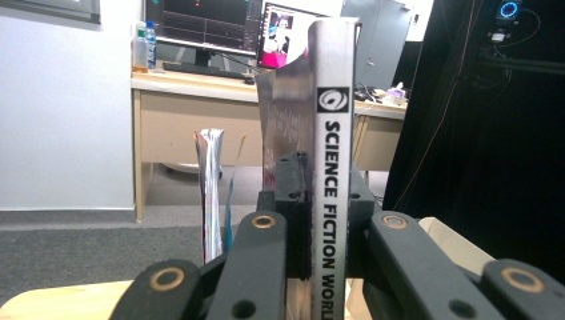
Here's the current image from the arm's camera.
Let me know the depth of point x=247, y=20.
around 66.0 in
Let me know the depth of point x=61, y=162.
around 50.5 in
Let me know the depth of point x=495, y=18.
around 49.1 in
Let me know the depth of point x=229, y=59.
around 70.0 in
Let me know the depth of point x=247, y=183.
around 82.5 in
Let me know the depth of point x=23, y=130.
around 47.0 in
